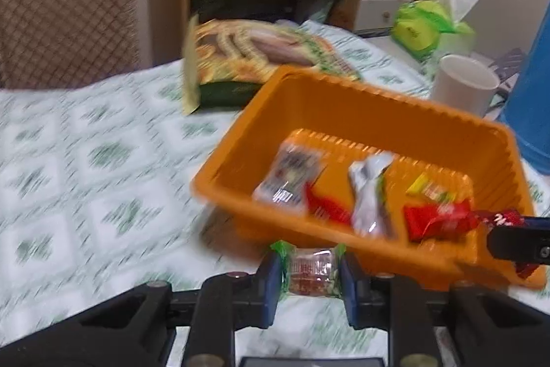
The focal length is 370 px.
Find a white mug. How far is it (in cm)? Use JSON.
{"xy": [465, 86], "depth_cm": 40.2}
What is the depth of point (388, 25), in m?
1.260
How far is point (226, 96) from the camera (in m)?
0.411
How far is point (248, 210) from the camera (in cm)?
23.9
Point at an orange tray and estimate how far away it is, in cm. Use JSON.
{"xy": [345, 119], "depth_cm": 40.1}
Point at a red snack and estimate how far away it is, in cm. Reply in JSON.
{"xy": [452, 219], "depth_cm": 30.8}
